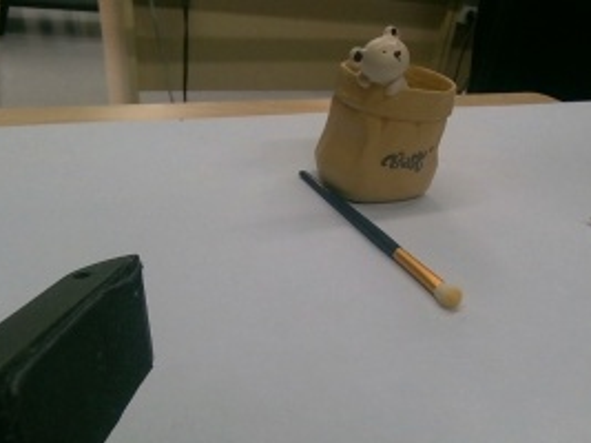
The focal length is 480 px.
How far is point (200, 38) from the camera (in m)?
1.488
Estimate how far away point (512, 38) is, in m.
1.516
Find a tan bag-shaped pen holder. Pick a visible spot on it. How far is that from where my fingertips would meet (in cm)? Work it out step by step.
Where the fingertips would meet: at (378, 274), depth ≈ 11.2 cm
Tan bag-shaped pen holder: at (384, 129), depth ≈ 29.1 cm
Forward = object depth - fingertip depth = 29.1 - 11.2 = 17.9 cm
Right of the fingertips ≈ 1.9 cm
Down from the fingertips ≈ -8.4 cm
Total distance = sqrt(forward^2 + right^2 + down^2) = sqrt(17.9^2 + 1.9^2 + (-8.4)^2) = 19.9 cm
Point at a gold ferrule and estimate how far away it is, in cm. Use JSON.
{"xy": [426, 277], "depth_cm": 25.2}
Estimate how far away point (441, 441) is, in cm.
17.7
